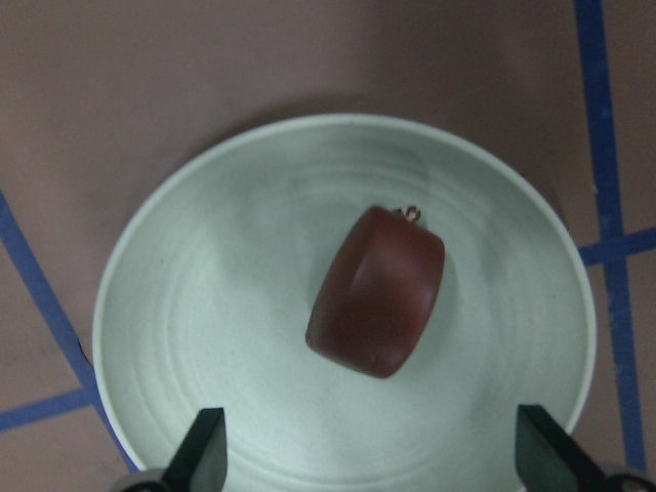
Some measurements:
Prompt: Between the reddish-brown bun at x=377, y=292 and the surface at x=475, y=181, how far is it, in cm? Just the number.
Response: 5.5

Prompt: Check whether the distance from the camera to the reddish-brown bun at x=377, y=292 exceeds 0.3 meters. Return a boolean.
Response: False

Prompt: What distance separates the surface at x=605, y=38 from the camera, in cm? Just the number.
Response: 17.5

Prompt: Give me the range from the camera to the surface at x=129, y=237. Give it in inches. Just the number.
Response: 6.7

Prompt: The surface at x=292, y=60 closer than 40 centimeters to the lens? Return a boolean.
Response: True

